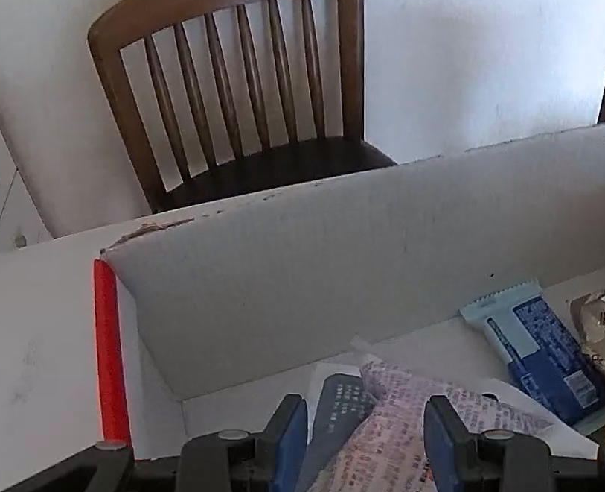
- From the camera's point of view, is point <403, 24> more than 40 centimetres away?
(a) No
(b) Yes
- (b) Yes
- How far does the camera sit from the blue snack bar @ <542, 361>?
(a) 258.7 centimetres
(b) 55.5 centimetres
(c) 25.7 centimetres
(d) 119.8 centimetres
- (c) 25.7 centimetres
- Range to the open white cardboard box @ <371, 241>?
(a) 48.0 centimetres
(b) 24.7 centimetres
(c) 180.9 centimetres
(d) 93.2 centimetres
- (b) 24.7 centimetres
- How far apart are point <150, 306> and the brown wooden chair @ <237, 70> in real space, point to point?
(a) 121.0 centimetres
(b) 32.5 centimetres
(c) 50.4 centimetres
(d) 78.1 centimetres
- (d) 78.1 centimetres
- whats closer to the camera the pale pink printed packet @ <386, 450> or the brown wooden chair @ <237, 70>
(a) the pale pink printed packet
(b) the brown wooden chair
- (a) the pale pink printed packet
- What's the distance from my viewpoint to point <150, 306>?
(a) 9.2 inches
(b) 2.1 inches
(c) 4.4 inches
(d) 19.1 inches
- (a) 9.2 inches
